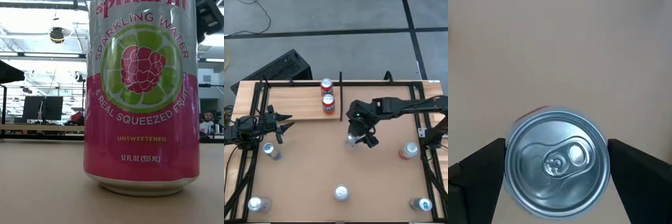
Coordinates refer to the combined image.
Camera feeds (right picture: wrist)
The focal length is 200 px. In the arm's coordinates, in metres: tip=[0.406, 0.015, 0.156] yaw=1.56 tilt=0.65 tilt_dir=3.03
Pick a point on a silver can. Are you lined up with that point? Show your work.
Silver can: pixel (558, 163)
Spot straight below the gripper: (557, 147)
Error right in the picture ≈ -0.001 m
Error up in the picture ≈ -0.009 m
Picture right, in the arm's axes = (cos(yaw), sin(yaw)) = (cos(1.56), sin(1.56)) = (0.011, 1.000)
Picture up, in the arm's axes = (-sin(yaw), cos(yaw)) = (-1.000, 0.011)
Move = error right · picture right + error up · picture up = -0.001 · (0.011, 1.000) + (-0.009) · (-1.000, 0.011) = (0.009, -0.001) m
Goal = tip + move = (0.406, 0.015) + (0.009, -0.001) = (0.415, 0.014) m
Length of the move = √(0.009² + (-0.001)²) = 0.009 m
Lined up (within 0.02 m)? 0.009 < 0.02, so yes
